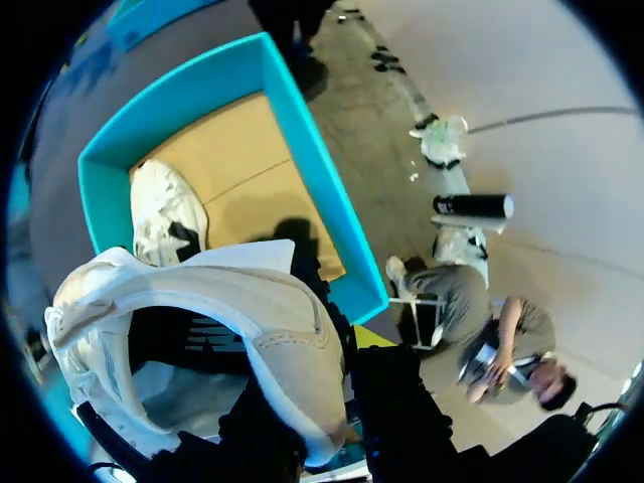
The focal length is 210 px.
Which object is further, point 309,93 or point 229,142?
point 309,93

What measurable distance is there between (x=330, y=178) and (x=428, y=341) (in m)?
1.414

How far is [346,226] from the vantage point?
0.231 metres

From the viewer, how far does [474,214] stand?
102.3cm

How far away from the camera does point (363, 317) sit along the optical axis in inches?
9.04

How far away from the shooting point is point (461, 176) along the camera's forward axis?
1.271 meters

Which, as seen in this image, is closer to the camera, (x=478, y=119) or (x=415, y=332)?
(x=478, y=119)

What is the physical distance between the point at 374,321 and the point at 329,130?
1042 millimetres

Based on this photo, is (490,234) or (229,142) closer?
(229,142)

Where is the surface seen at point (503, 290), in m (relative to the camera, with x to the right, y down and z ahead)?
(1.451, 0.372, 1.393)

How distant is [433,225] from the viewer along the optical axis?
4.426 feet

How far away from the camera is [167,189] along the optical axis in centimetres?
20.1

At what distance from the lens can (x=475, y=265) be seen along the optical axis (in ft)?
4.981

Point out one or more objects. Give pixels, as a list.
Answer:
- shoebox (303, 151)
- shoe (202, 292)

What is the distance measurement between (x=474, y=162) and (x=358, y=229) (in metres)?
1.339

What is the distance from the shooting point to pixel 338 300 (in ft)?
0.946

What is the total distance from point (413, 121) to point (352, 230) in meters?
1.373

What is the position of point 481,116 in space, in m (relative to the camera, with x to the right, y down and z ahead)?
(0.813, -0.736, 0.808)
